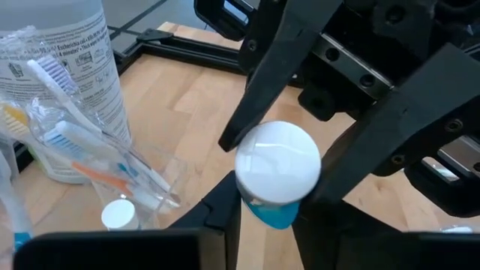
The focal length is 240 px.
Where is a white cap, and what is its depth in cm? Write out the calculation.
Position in the image: (118, 216)
Opposite edges: (101, 214), (136, 214)
Apparent size = 136 - 101 = 35 px
Physical size ~ 2.4 cm
Distance = focal length * physical size / apparent size = 240 * 2.4 / 35 = 16.5 cm
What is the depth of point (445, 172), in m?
0.123
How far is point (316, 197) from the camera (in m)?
0.075
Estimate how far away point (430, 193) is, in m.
0.123
